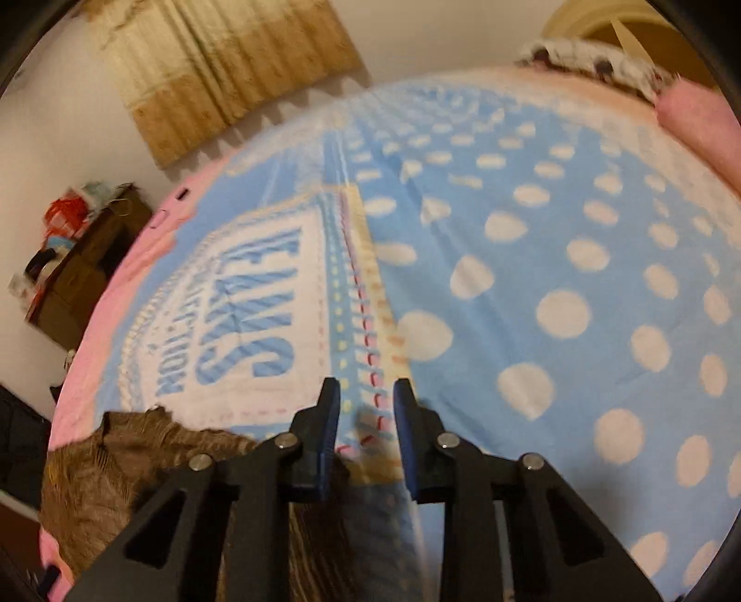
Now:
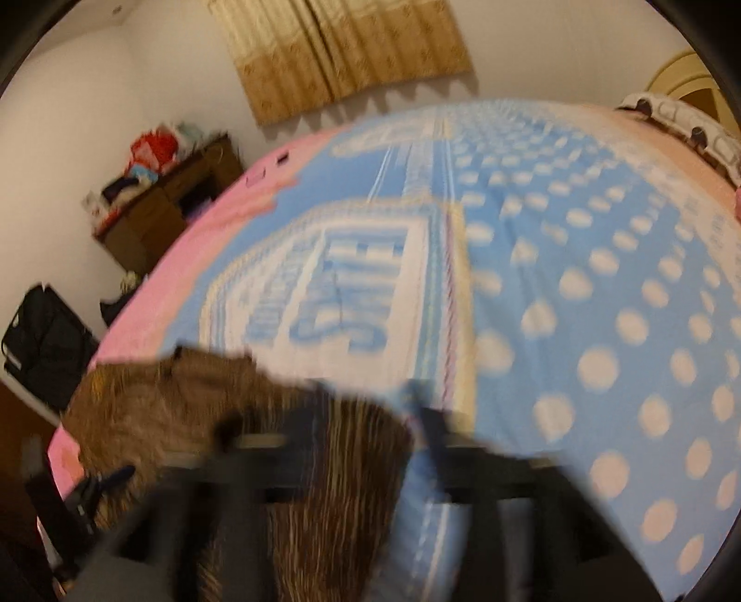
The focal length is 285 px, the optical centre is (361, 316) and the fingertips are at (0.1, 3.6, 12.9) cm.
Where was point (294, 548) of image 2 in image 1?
out of view
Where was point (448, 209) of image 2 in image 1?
[342, 191]
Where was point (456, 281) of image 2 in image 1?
[360, 260]
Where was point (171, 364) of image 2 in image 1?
[102, 435]
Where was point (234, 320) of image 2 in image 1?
[147, 373]
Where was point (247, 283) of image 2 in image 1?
[154, 328]
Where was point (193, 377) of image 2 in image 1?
[121, 446]
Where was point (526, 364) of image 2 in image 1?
[470, 332]
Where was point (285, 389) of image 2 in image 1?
[197, 434]
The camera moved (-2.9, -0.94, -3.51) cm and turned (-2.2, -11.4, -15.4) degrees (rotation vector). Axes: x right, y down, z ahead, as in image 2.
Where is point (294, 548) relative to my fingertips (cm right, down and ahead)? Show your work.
In image 1: out of view, so can't triangulate
Depth ≈ 11.7 cm
Right of the camera ≈ -3.7 cm
Down from the camera ≈ 13.1 cm
From the fingertips = (right, down, depth) - fingertips = (-3.7, 13.1, 11.7) - (0.1, 3.6, 12.9) = (-3.8, 9.5, -1.2) cm
Would closing now pinch that exact spot? no
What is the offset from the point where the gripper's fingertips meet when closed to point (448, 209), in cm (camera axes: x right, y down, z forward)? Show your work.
In image 1: (342, 191)
Lens distortion: small
With the camera's turn undone = (342, 191) rotated by (2.2, 11.4, 15.4) degrees = (435, 183)
Disparity in y = 183 - 209 = -26 px
Pixels from centre = 183 - 316 = -133 px
Depth = (focal length × move down - pixels from centre × move ahead) / disparity = (285 × (-0.94) - (-133) × (-3.51)) / (-26) = (-267.9 - 466.83) / (-26) = -734.73 / (-26) = 28.3 cm
Right of the camera ≈ 9.5 cm
Down from the camera ≈ -11.7 cm
From the fingertips = (right, down, depth) - fingertips = (9.5, -11.7, 28.3) - (0.1, 3.6, 12.9) = (9.4, -15.3, 15.4) cm
Would closing now pinch that exact spot? no
